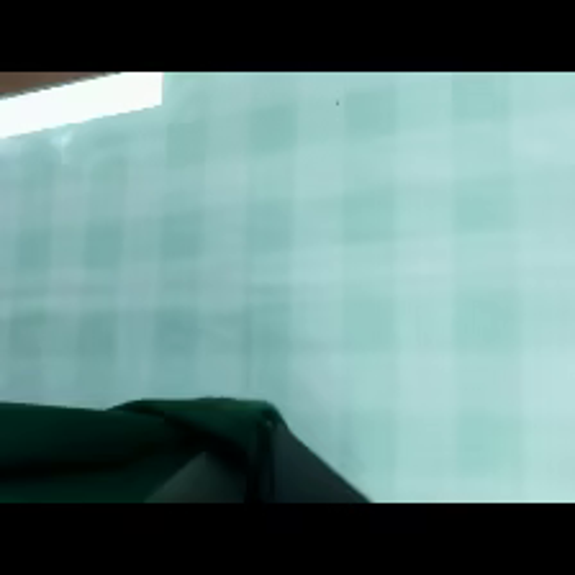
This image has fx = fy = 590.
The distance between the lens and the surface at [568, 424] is 36.7 cm.
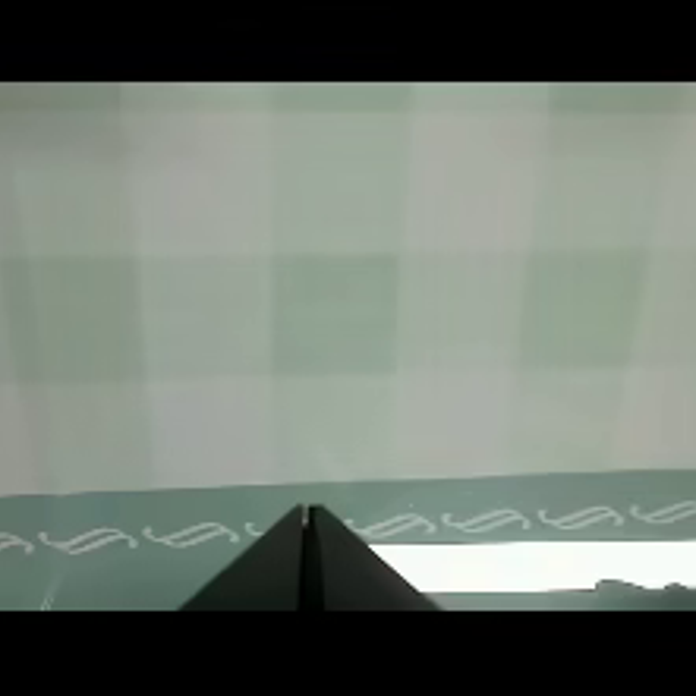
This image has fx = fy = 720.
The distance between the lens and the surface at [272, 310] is 24.4 cm.
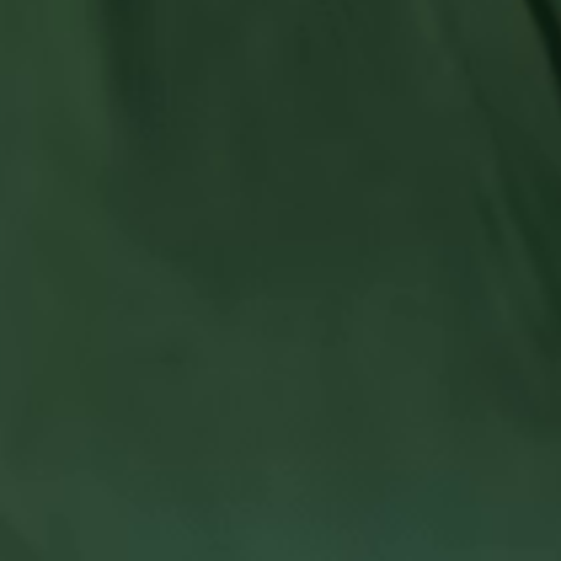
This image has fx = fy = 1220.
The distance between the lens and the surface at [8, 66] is 27.9 cm.
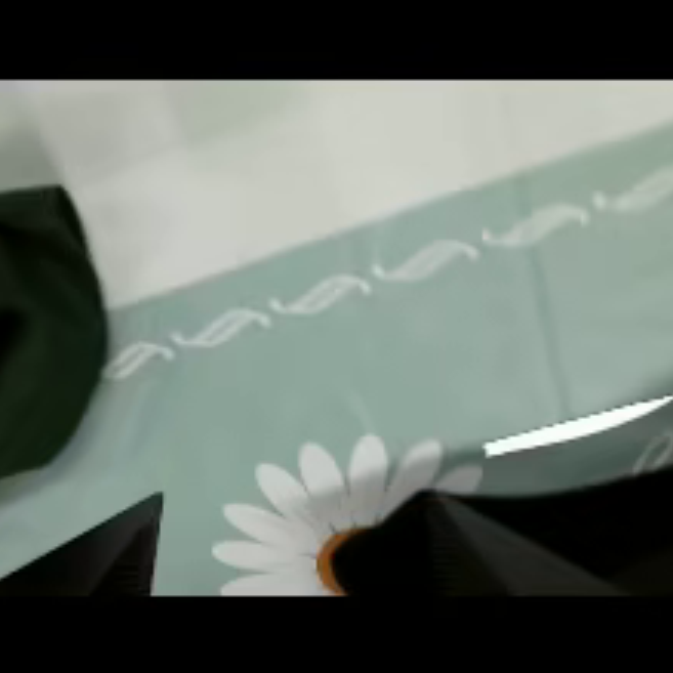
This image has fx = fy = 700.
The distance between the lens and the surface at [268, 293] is 25.9 cm.
